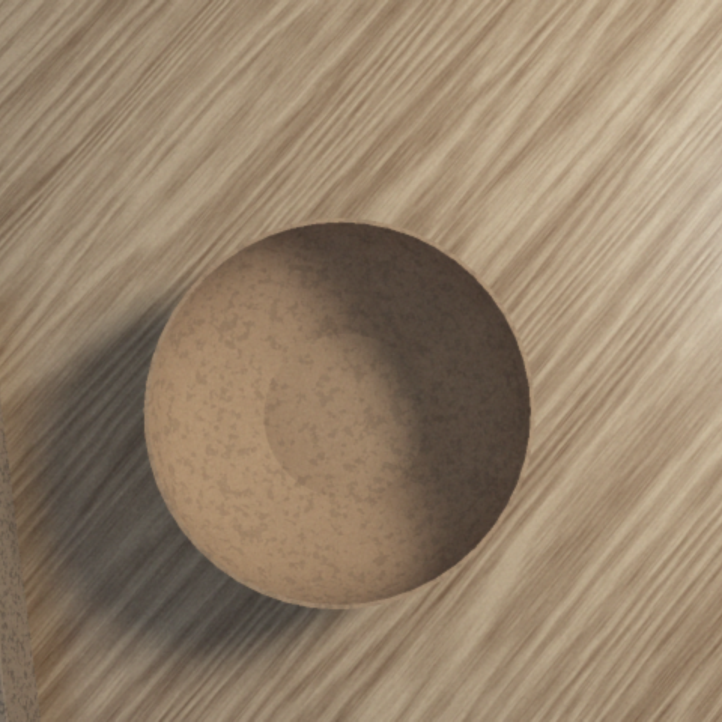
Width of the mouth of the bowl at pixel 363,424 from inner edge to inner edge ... 5.5 inches
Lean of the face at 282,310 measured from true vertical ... 52°
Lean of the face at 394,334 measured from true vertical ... 59°
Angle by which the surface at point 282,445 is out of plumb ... 90°
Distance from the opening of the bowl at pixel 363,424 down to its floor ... 1.9 inches
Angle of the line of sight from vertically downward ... 6°
